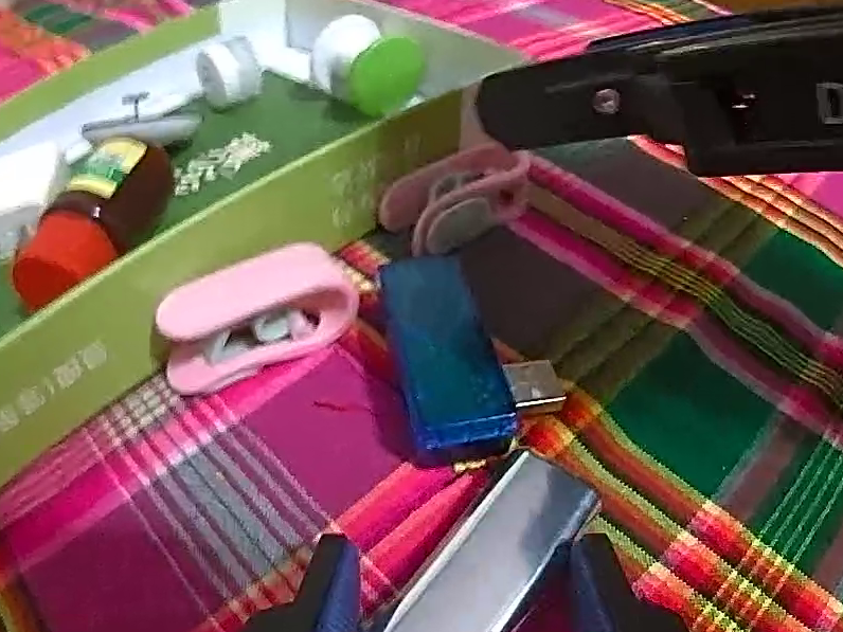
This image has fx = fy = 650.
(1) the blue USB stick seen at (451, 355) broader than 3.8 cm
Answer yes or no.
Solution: no
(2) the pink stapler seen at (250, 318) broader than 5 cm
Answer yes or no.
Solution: no
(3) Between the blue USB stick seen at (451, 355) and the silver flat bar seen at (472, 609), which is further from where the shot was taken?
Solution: blue USB stick
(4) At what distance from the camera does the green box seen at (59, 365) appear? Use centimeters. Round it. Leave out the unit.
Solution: 13
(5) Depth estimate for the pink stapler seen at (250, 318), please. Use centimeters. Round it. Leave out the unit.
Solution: 15
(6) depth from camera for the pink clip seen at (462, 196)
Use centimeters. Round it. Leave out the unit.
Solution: 18
